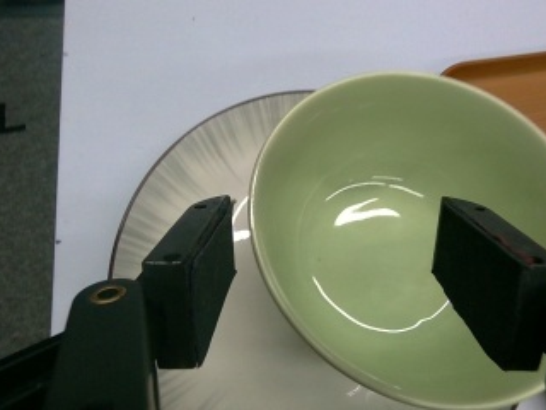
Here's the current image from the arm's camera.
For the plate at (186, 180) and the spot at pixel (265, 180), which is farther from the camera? The plate at (186, 180)
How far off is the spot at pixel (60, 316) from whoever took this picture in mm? ~177 millimetres
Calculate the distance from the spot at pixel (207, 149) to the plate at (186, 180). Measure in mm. ~18 millimetres
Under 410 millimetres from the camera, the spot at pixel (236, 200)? Yes
